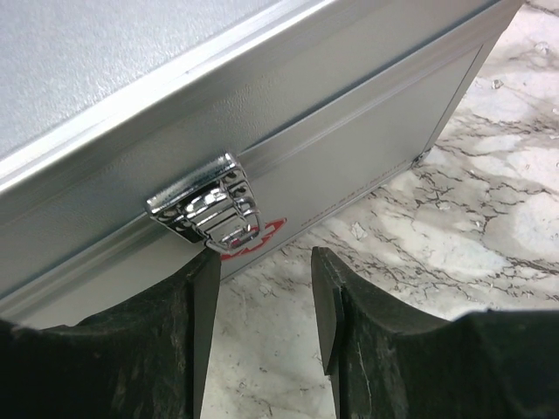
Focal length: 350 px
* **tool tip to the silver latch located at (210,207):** 5.3 centimetres
